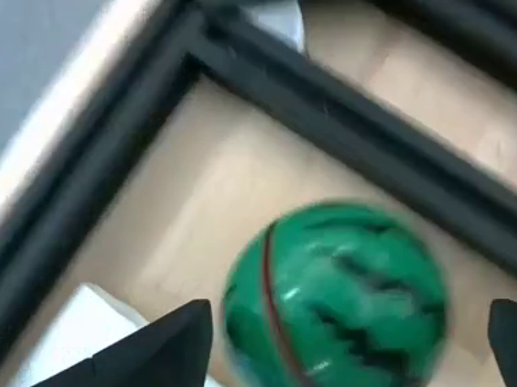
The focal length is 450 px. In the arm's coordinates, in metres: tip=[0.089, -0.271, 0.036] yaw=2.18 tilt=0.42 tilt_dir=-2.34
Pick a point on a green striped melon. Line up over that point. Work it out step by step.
Green striped melon: at (335, 315)
Going straight down, the gripper lands at: (364, 318)
Gap right in the picture ≈ -0.007 m
Gap up in the picture ≈ 0.001 m
Picture right, in the arm's axes = (cos(yaw), sin(yaw)) = (cos(2.18), sin(2.18)) = (-0.572, 0.820)
Picture up, in the arm's axes = (-sin(yaw), cos(yaw)) = (-0.820, -0.572)
Move = gap right × picture right + gap up × picture up = -0.007 × (-0.572, 0.820) + 0.001 × (-0.820, -0.572) = (0.003, -0.006) m
Goal = tip + move = (0.089, -0.271) + (0.003, -0.006) = (0.092, -0.277) m
Length of the move = √(0.003² + (-0.006)²) = 0.007 m
Already lined up (within 0.02 m)? 0.007 < 0.02, so yes
